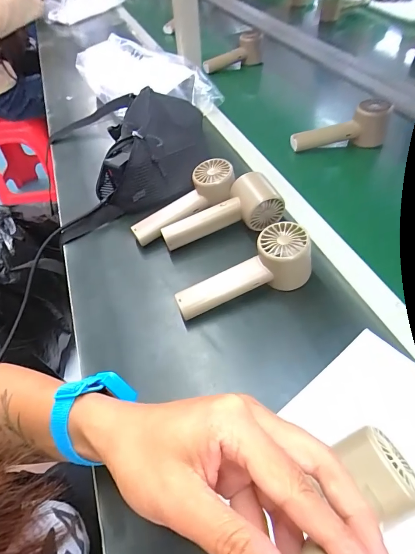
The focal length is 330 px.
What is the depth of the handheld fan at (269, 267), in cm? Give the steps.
Opposite edges: (175, 295), (311, 255)
Physical size ≈ 15.7 cm
Size in pixels = √((311 - 175)² + (295 - 255)²) = 142 px
Depth = focal length · physical size / size in pixels = 330 · 15.7 / 142 = 36.5 cm
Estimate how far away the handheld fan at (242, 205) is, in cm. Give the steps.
Opposite edges: (169, 250), (270, 183)
Physical size ≈ 16.0 cm
Size in pixels = √((270 - 169)² + (250 - 183)²) = 121 px
Depth = focal length · physical size / size in pixels = 330 · 16.0 / 121 = 43.6 cm
